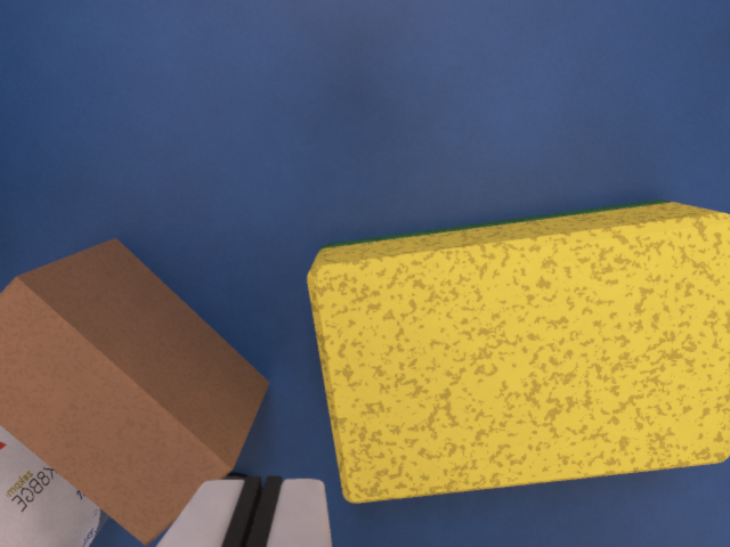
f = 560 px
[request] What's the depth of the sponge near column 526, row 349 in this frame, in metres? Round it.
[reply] 0.13 m
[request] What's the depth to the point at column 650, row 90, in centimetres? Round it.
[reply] 15 cm
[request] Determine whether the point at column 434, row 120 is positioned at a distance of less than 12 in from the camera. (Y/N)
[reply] Y
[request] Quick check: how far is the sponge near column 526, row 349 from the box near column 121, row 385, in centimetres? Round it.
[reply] 9 cm
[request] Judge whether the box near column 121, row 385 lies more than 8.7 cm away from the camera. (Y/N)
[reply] Y
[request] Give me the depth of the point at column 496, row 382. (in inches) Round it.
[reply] 5 in
